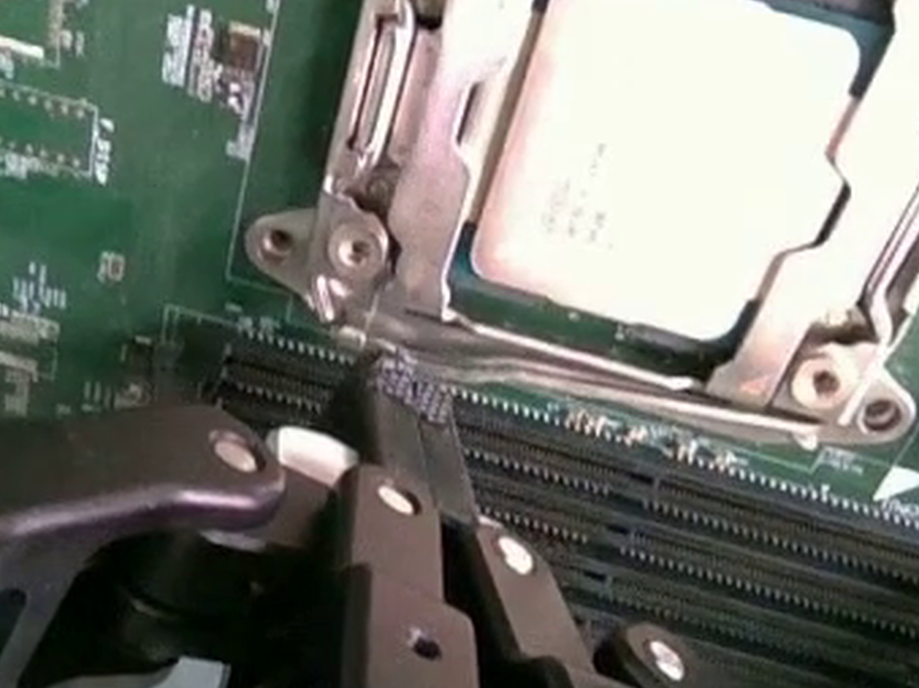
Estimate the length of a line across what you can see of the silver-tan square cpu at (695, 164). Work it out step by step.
Physical span ≈ 4.4 cm
Edges: (513, 108), (834, 207)
Apparent span = sqrt((834 - 513)^2 + (207 - 108)^2) = 336 px
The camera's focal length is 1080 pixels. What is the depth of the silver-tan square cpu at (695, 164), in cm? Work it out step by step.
Distance = focal length * physical span / apparent span = 1080 * 4.4 / 336 = 14.1 cm
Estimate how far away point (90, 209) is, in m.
0.17
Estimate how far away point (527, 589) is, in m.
0.12
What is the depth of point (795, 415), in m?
0.16
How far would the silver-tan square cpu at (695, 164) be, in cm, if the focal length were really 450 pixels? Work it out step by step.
Distance = focal length * physical span / apparent span = 450 * 4.4 / 336 = 5.9 cm
